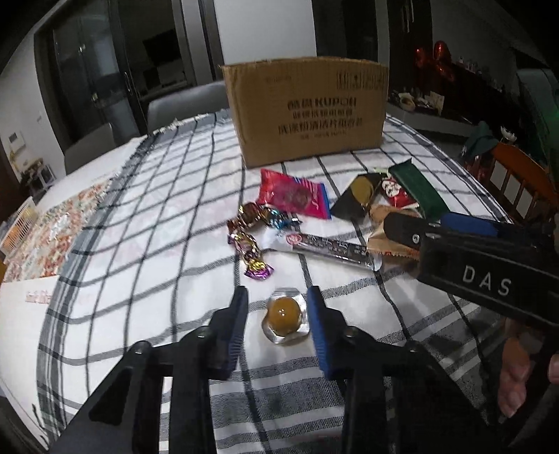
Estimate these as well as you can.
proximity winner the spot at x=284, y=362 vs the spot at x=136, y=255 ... The spot at x=284, y=362
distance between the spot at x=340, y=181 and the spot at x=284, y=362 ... 8.6 inches
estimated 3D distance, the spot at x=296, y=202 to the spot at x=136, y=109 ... 66.0 inches
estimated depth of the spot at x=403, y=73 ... 61.8 inches
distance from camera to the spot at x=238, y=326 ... 3.6 inches
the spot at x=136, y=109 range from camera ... 44.3 inches
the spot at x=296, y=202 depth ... 8.6 inches
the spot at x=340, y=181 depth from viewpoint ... 10.3 inches
